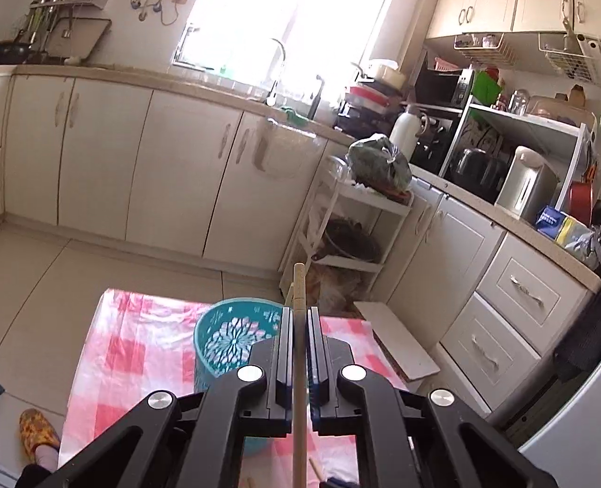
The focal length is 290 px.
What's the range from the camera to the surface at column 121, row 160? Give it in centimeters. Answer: The range from the camera to the surface at column 121, row 160 is 95.9 cm.
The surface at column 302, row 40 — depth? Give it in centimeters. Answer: The estimated depth of the surface at column 302, row 40 from the camera is 142.4 cm.
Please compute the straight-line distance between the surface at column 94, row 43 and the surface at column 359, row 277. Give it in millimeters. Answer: The straight-line distance between the surface at column 94, row 43 and the surface at column 359, row 277 is 1888 mm.
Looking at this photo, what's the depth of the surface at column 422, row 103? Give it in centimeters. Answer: The surface at column 422, row 103 has a depth from the camera of 139.4 cm.
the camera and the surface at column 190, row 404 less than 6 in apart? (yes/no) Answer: Yes.
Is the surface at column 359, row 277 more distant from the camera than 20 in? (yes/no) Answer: Yes.
